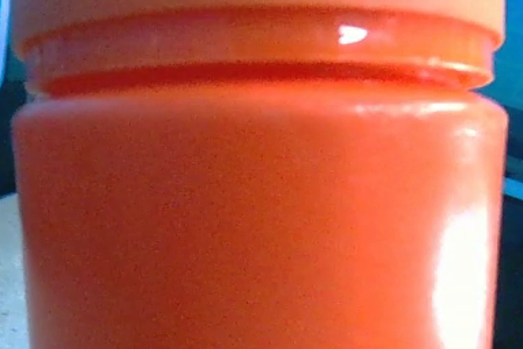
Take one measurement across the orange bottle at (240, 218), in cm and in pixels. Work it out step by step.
True size ~ 4.9 cm
Edges: (22, 218), (497, 218)
Apparent size = 497 - 22 = 475 px
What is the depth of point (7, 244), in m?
0.613
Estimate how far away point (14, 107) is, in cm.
71.8
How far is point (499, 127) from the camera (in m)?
0.053
